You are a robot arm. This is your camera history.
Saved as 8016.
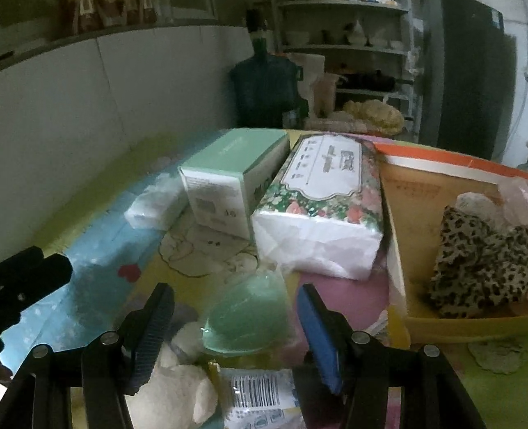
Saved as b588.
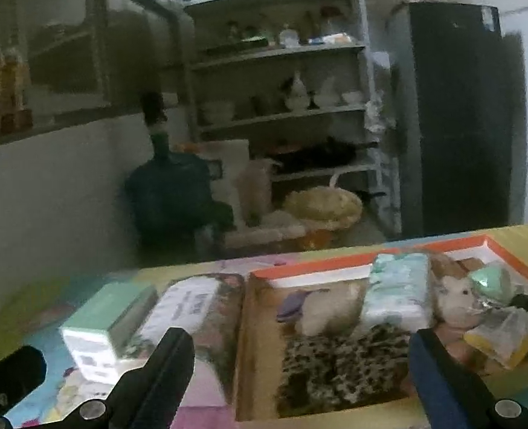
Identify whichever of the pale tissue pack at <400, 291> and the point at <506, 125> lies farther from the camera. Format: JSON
{"value": "point at <506, 125>"}

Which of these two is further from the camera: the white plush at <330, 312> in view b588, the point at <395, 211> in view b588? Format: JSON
{"value": "point at <395, 211> in view b588"}

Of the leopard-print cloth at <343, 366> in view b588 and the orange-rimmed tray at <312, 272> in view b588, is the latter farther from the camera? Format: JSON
{"value": true}

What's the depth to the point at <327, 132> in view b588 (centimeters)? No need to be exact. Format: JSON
{"value_cm": 222}

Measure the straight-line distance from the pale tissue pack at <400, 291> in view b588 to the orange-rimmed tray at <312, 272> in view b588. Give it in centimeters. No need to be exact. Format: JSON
{"value_cm": 16}

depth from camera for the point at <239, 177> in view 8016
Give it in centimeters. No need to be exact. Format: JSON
{"value_cm": 18}

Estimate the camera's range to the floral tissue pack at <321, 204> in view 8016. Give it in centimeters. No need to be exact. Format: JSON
{"value_cm": 15}

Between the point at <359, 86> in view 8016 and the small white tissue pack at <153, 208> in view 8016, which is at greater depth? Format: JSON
{"value": "point at <359, 86> in view 8016"}

